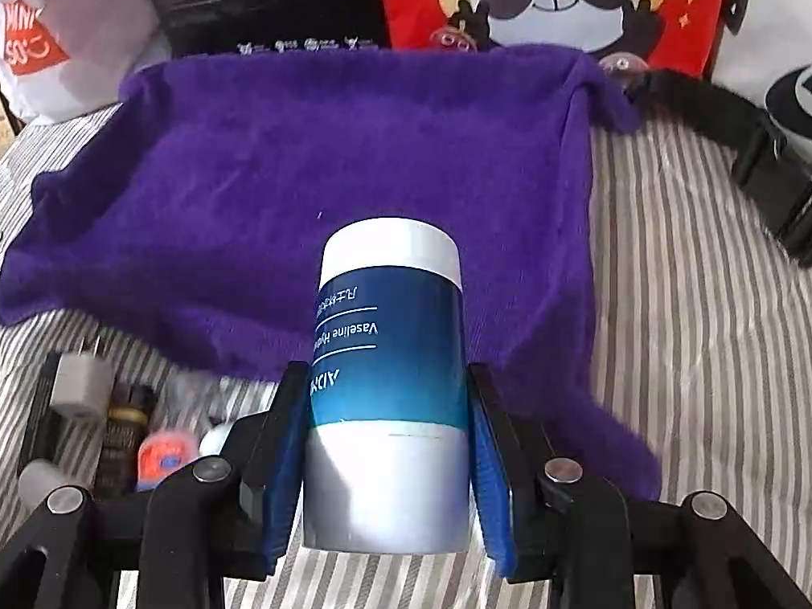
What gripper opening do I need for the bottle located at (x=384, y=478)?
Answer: 3.2 cm
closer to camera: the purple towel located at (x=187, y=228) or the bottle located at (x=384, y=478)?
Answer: the bottle
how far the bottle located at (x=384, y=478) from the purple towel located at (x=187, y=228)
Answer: 23.9 cm
